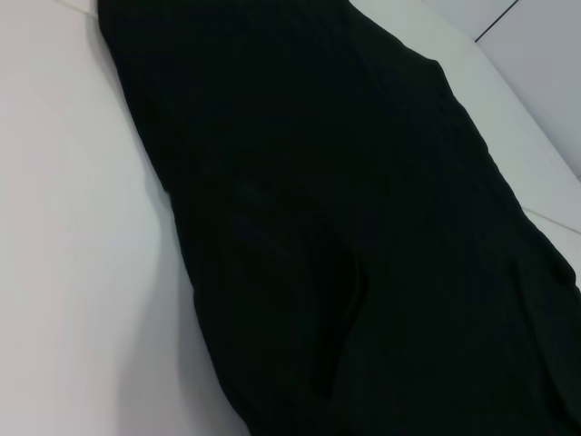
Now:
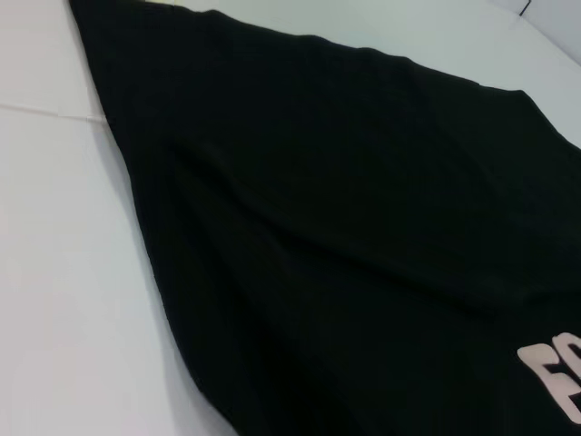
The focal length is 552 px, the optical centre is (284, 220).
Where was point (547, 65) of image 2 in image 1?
[489, 88]
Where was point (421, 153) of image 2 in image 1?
[378, 125]
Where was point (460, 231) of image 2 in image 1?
[398, 188]
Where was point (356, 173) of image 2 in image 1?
[327, 125]
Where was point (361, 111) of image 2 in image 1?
[336, 81]
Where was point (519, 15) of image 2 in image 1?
[474, 42]
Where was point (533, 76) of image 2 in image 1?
[475, 93]
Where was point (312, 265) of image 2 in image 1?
[289, 179]
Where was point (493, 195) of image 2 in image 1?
[427, 171]
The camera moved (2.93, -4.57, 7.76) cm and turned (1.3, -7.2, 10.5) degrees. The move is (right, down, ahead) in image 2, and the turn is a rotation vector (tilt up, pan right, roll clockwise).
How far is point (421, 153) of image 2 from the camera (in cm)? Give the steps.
Same point in image 1: (378, 125)
Lens distortion: small
Without the rotation = (378, 125) rotated by (-1.3, 7.2, -10.5) degrees = (432, 113)
Shift in y = 113 - 153 = -40 px
Pixels from centre = 113 - 220 = -107 px
Depth = (focal length * move down - pixels from centre * move ahead) / shift = (552 * (-4.57) - (-107) * 7.76) / (-40) = (-2522.64 - (-830.32)) / (-40) = -1692.32 / (-40) = 42.3 cm
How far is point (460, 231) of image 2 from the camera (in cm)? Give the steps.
Same point in image 1: (398, 188)
Lens distortion: small
Without the rotation = (398, 188) rotated by (-1.3, 7.2, -10.5) degrees = (465, 172)
Shift in y = 172 - 231 = -59 px
Pixels from centre = 172 - 220 = -48 px
Depth = (focal length * move down - pixels from centre * move ahead) / shift = (552 * (-4.57) - (-48) * 7.76) / (-59) = (-2522.64 - (-372.48)) / (-59) = -2150.16 / (-59) = 36.4 cm
